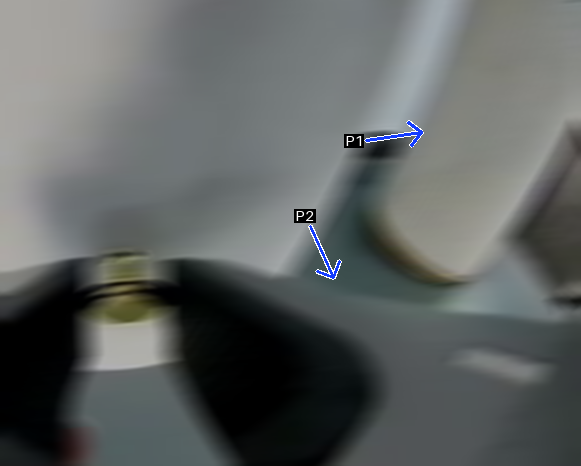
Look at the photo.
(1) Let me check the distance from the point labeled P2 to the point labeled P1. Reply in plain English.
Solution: Best guess: 32.3 centimetres.
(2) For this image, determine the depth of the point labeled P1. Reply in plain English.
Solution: Looks like 71.3 centimetres.
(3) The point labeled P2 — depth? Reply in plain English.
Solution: 71.4 centimetres.
